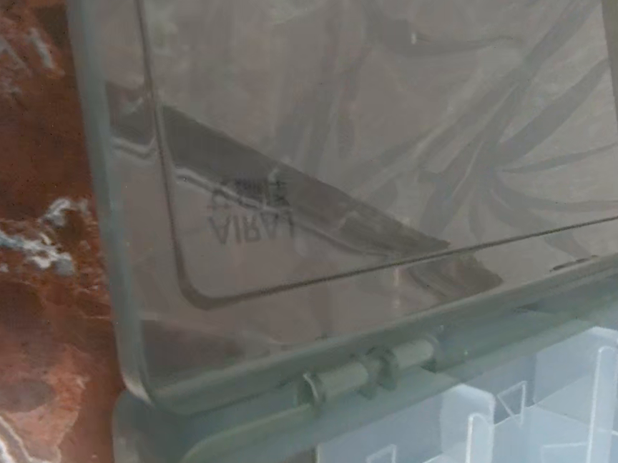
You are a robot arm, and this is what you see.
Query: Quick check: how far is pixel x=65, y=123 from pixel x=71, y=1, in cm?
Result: 3.0
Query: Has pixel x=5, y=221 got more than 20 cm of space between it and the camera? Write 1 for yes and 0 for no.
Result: 0
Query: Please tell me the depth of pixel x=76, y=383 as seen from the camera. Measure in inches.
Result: 4.9
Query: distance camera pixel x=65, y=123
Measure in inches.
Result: 4.7
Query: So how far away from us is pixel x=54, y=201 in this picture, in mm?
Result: 119
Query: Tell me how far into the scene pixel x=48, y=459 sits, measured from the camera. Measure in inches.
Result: 4.8
